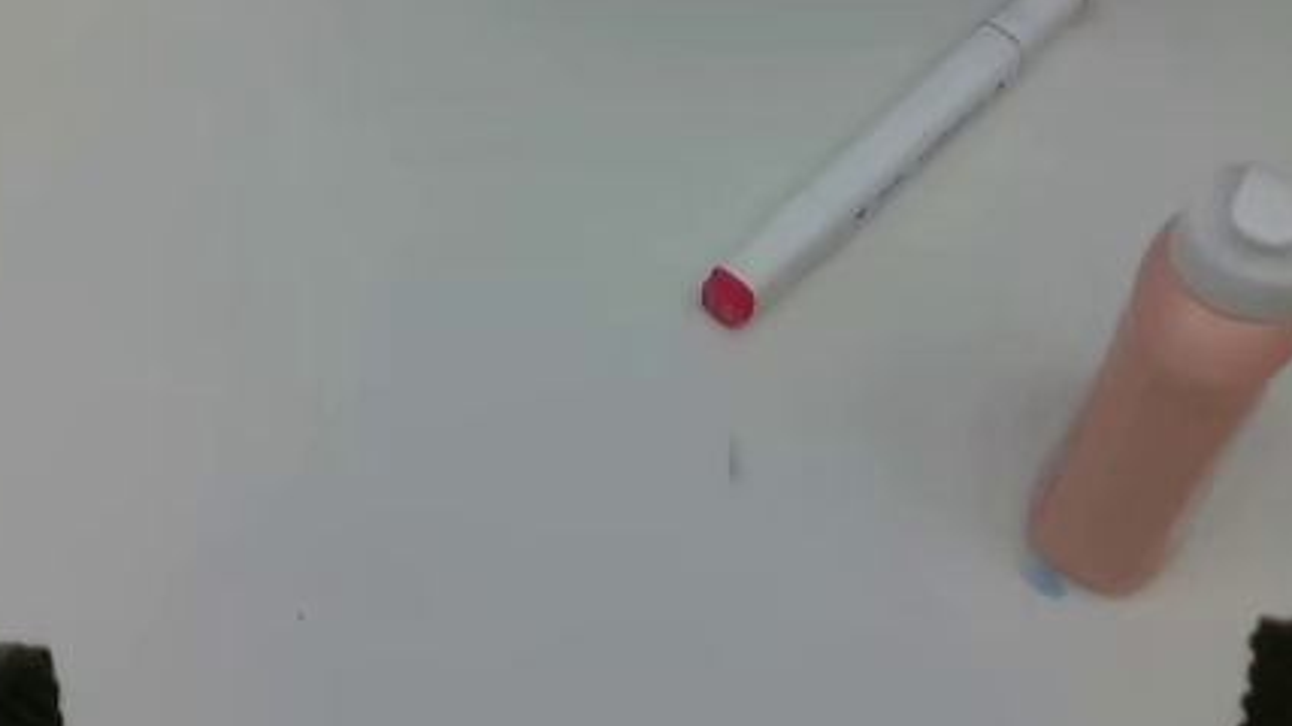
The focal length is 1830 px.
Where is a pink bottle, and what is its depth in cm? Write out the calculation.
Location: (1226, 307)
Opposite edges: (1114, 336), (1244, 419)
Size in pixels = √((1244 − 1114)² + (419 − 336)²) = 154 px
True size ≈ 2.8 cm
Depth = focal length × true size / size in pixels = 1830 × 2.8 / 154 = 33.3 cm
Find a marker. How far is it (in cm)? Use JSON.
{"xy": [869, 170], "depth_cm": 45.5}
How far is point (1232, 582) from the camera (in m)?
0.418
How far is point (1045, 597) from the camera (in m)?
0.412
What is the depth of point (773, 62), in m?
0.481
